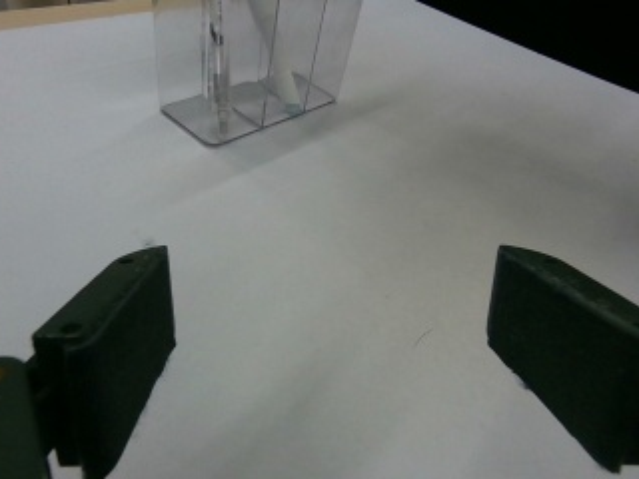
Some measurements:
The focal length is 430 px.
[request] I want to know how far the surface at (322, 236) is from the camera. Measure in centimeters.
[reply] 22.8 cm
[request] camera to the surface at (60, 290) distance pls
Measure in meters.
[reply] 0.173 m
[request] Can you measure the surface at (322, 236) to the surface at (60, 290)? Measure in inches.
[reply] 4.9 in
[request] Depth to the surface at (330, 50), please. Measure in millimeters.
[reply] 295 mm
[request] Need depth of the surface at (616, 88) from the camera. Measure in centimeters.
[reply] 48.9 cm
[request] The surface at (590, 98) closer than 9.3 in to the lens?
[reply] no
